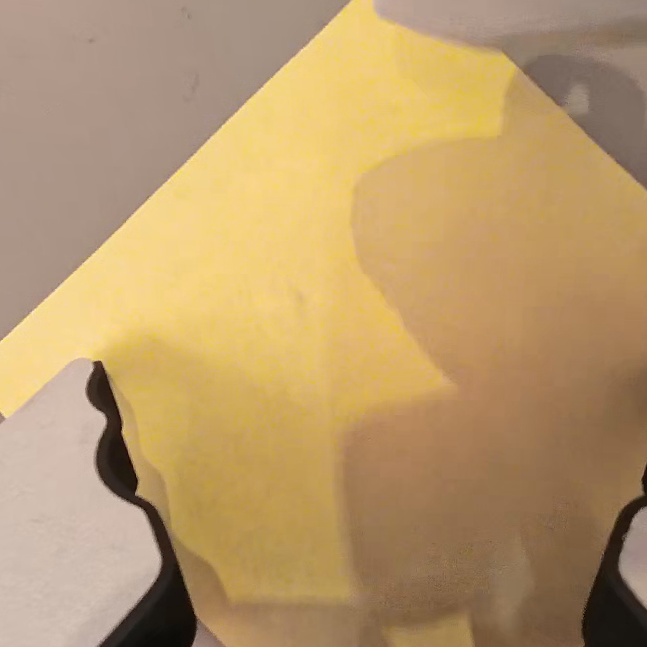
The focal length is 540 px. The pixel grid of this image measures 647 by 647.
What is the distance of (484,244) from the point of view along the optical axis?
0.135 m

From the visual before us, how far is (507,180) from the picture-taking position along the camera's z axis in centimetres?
13.7

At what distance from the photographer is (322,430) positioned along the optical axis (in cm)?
13.3

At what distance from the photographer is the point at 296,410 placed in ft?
0.441

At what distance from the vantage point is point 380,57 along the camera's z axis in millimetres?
147

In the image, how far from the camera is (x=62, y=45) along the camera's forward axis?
16.1 cm

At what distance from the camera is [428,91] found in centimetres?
14.3

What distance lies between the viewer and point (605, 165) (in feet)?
0.438

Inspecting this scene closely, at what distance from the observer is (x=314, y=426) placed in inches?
5.24
